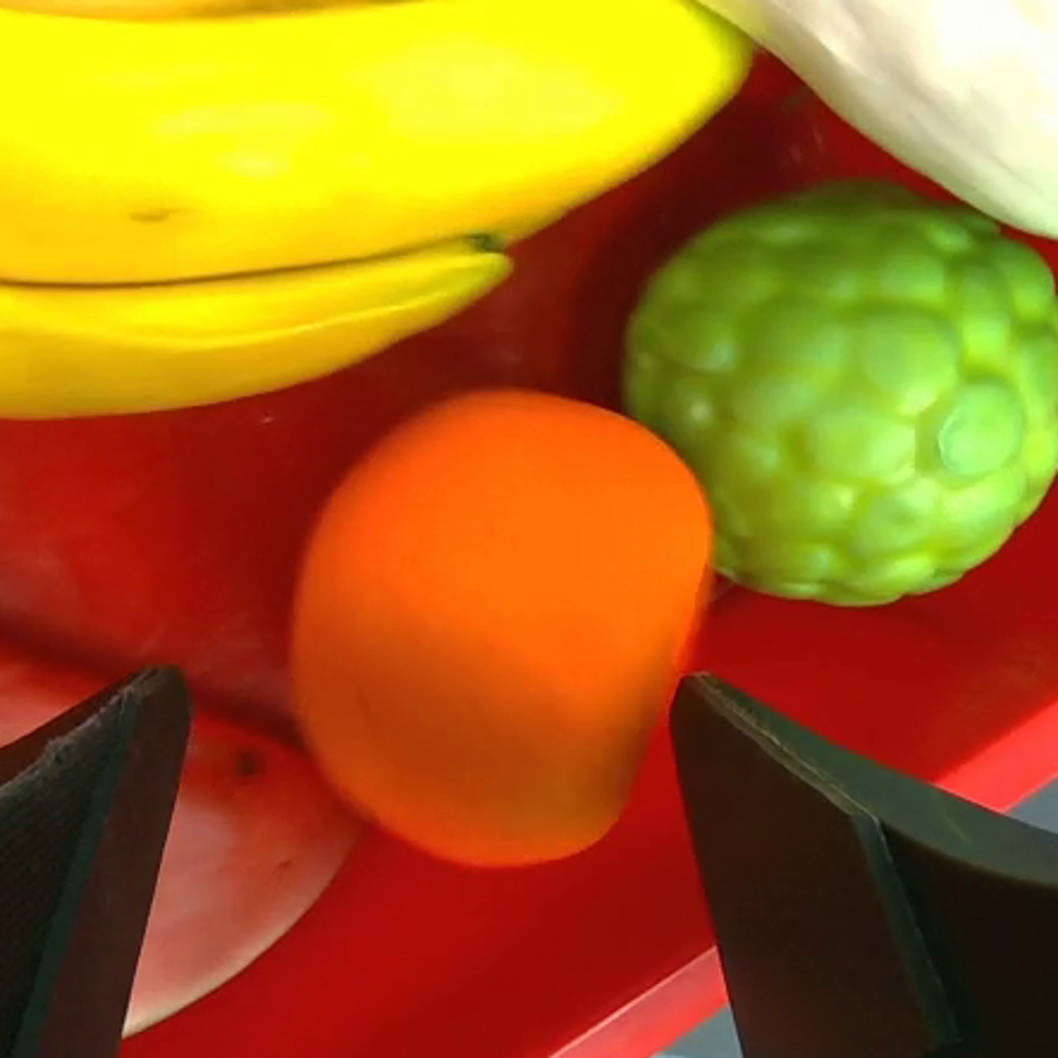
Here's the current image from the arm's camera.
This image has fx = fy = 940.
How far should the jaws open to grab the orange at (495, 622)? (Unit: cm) Just about 6.0 centimetres.
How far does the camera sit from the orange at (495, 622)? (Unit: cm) Estimated at 13.2 centimetres.
